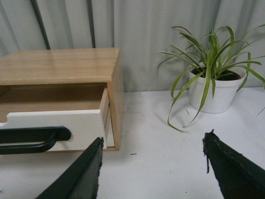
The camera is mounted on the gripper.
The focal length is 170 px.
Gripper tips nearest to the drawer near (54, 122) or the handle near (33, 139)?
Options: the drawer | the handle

the drawer

